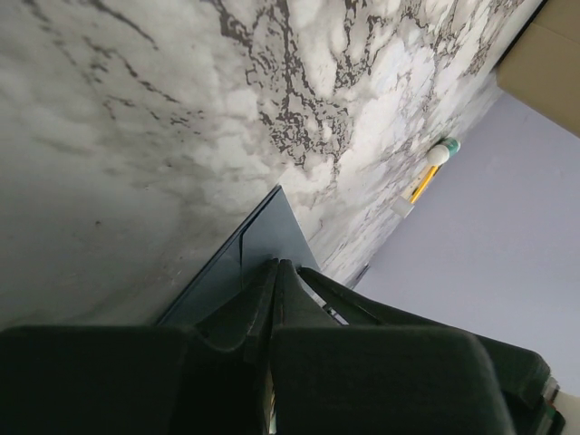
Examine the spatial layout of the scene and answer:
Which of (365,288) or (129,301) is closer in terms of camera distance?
(129,301)

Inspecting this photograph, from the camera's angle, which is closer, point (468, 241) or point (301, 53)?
point (301, 53)

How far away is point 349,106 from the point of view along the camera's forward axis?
0.351 ft

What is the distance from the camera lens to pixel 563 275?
0.77 m

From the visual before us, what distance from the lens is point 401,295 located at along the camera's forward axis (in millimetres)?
925

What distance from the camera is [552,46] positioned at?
294mm

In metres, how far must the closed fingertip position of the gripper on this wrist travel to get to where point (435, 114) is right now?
0.17

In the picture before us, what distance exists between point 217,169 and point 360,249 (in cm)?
42.3

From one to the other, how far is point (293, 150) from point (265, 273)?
47 mm

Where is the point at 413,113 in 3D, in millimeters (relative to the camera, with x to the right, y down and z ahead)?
(63, -57, 186)

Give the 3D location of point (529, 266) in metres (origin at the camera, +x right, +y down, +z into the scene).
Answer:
(0.532, 0.101, 0.790)

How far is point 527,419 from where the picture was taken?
0.465ft

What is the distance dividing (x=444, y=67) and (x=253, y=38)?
14.9 cm

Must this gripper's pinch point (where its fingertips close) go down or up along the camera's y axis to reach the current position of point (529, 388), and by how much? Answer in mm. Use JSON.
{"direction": "down", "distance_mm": 48}

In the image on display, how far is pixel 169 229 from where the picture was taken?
7.3 centimetres

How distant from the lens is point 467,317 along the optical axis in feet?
2.84

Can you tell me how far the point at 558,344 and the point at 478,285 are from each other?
0.672ft

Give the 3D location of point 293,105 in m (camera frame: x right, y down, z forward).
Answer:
(0.000, -0.026, 0.080)

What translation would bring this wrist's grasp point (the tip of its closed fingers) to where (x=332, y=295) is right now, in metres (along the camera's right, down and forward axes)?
(0.029, 0.023, 0.051)

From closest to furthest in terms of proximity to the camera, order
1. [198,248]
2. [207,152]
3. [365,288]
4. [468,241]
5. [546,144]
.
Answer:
[207,152]
[198,248]
[546,144]
[468,241]
[365,288]

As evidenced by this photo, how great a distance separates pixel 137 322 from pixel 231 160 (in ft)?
0.16

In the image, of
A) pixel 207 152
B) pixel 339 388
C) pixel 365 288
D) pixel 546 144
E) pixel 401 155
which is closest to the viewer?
pixel 339 388

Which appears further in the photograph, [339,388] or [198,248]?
[198,248]

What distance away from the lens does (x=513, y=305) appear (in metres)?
0.81

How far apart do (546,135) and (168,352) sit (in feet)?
3.00

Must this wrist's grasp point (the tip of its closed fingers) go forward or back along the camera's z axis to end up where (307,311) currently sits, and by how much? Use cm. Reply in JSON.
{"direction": "back", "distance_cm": 6.0}

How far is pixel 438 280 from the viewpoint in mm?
878
